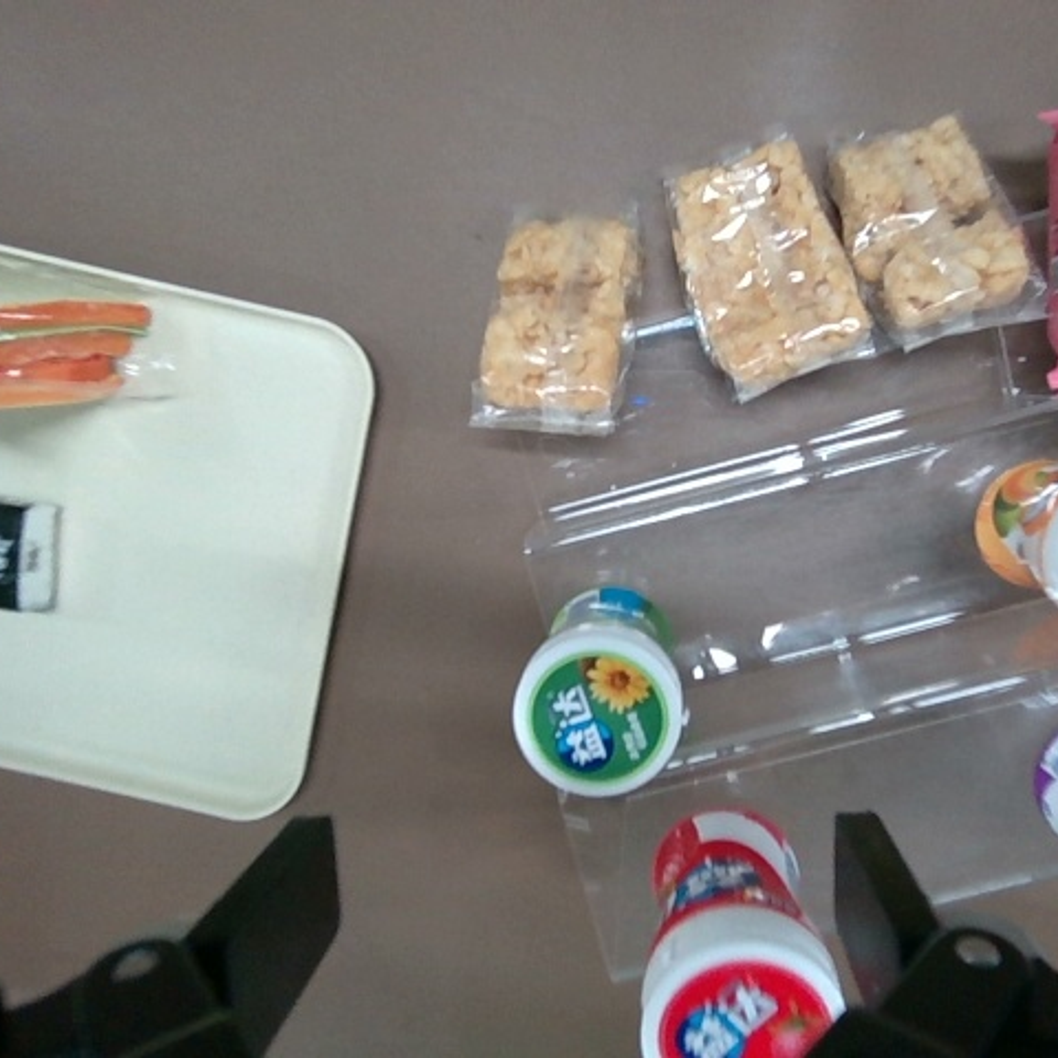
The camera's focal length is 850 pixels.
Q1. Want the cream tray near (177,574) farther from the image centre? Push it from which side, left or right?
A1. right

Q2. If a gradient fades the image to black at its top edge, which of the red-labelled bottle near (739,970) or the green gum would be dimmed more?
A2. the green gum

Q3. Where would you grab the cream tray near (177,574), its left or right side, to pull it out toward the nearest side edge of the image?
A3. left

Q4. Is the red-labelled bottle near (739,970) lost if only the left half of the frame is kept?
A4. yes

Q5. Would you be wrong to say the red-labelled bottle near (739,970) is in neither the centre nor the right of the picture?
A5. yes

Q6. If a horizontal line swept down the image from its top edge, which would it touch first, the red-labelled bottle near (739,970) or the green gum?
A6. the green gum

